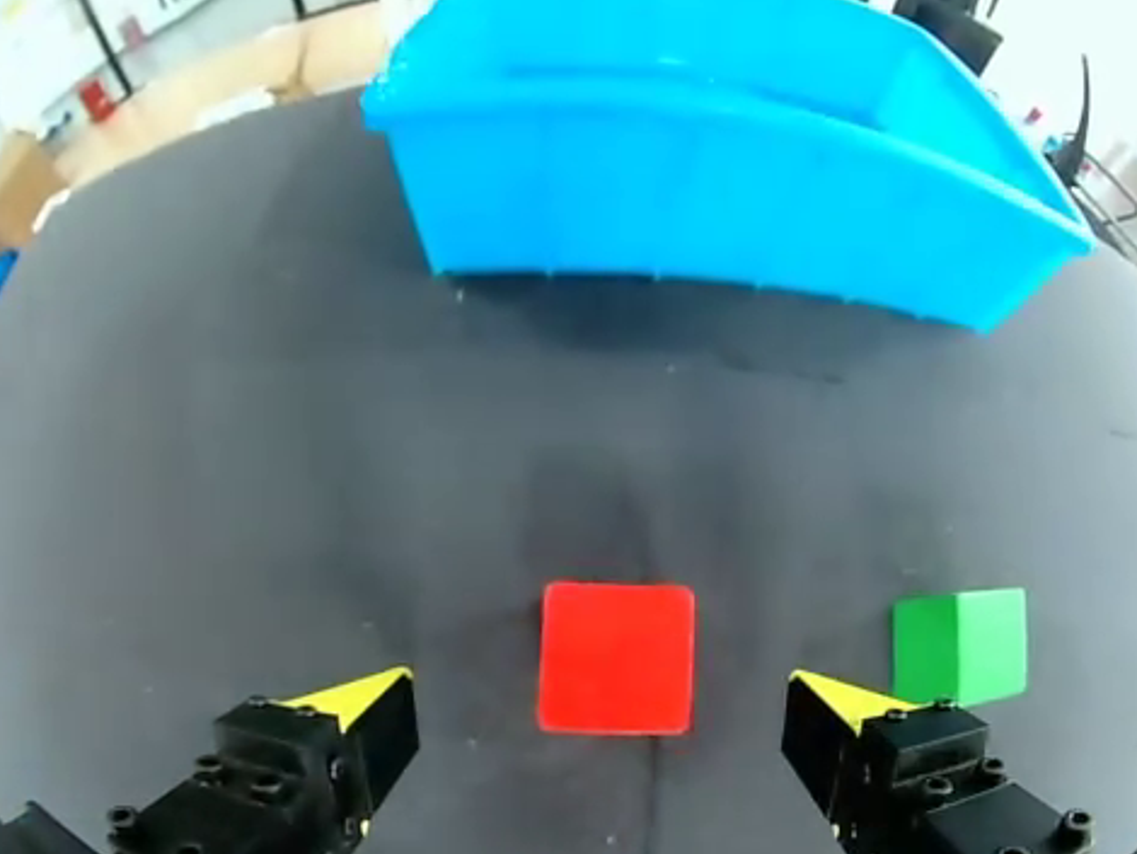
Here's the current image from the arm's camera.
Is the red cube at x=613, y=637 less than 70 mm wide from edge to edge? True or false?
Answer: true
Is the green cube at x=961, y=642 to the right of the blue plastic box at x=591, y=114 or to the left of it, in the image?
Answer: right
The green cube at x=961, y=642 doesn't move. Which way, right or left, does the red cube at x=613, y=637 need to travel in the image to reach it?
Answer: right
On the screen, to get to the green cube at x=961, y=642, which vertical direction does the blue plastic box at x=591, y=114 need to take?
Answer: down
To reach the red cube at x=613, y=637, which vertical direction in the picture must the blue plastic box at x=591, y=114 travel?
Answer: down
